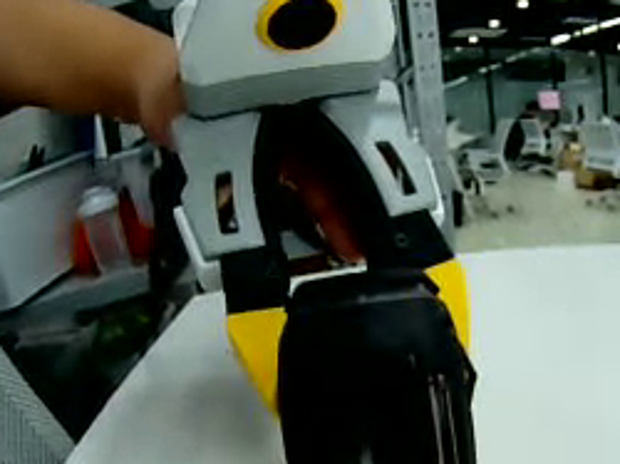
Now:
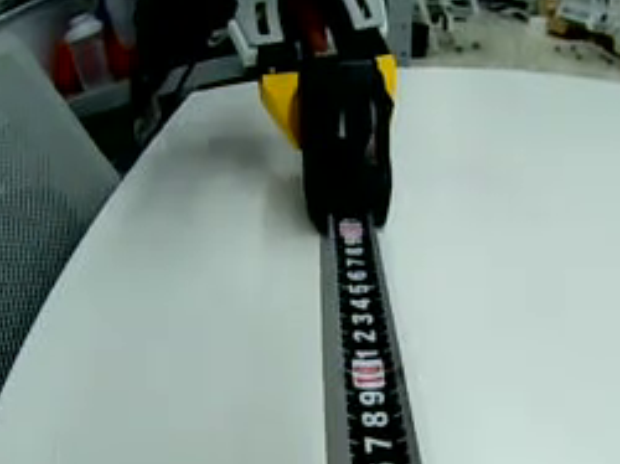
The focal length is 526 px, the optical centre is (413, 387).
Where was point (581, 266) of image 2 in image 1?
out of view
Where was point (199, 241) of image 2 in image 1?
out of view
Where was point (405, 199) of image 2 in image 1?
out of view
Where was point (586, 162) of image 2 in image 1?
out of view
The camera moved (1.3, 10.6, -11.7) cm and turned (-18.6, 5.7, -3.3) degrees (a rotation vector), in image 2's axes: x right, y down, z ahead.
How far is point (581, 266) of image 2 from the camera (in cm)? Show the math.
Match in image 1: out of view, so can't triangulate
Depth by eye ≈ 24.8 cm
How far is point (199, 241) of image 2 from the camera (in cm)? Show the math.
Match in image 1: out of view, so can't triangulate
Depth by eye ≈ 26.7 cm
